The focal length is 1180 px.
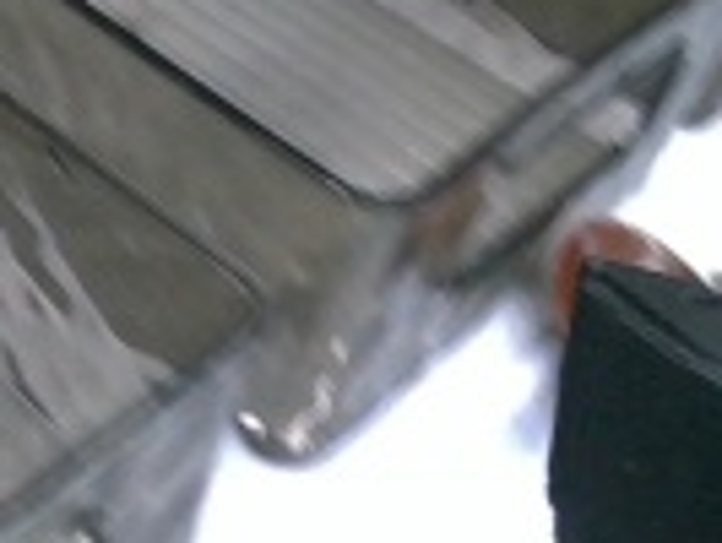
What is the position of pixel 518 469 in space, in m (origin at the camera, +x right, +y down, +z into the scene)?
(0.031, 0.042, 0.261)

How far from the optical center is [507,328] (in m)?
0.289

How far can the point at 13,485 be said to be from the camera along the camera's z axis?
0.734 feet

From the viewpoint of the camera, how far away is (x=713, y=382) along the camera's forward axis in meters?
0.085

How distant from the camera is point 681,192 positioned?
0.341 metres

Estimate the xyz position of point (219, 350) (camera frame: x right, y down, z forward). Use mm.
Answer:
(-20, 11, 165)

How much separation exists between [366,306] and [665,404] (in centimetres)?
12.6

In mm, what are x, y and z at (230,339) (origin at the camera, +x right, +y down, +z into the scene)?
(-19, 10, 167)

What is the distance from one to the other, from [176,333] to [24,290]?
0.140 ft

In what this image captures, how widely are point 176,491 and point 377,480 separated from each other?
0.073 meters

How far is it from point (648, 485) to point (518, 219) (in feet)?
0.555

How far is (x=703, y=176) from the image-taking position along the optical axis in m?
0.346

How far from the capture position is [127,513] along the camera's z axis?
0.171 meters

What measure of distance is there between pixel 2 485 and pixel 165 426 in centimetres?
7.8

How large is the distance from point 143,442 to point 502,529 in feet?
0.368

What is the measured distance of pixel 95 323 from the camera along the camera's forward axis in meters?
0.206

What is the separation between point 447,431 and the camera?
10.40 inches

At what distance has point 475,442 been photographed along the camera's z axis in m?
0.264
